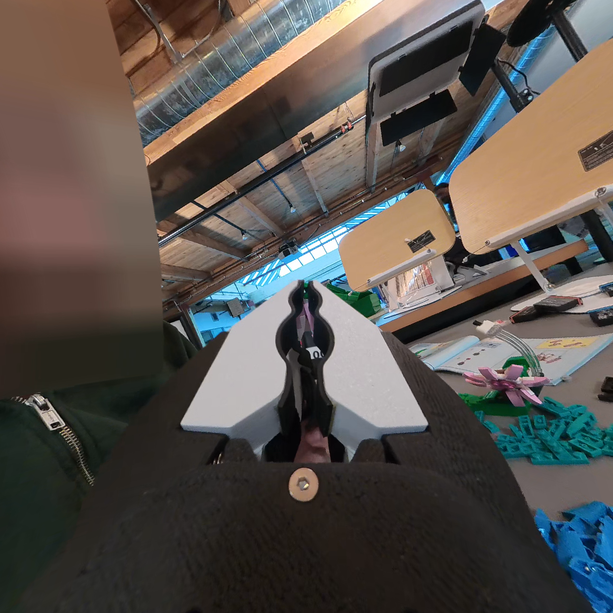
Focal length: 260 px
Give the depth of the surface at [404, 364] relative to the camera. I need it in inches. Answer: Estimated at 3.2 in.
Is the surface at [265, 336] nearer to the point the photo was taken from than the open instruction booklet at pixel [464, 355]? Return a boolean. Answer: True
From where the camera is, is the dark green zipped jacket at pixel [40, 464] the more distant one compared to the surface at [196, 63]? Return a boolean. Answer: False
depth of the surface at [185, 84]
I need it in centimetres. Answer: It's 174.4 cm away.
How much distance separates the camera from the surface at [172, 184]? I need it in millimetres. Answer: Depth: 2485 mm.
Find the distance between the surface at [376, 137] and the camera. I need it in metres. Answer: Roughly 4.147 m.
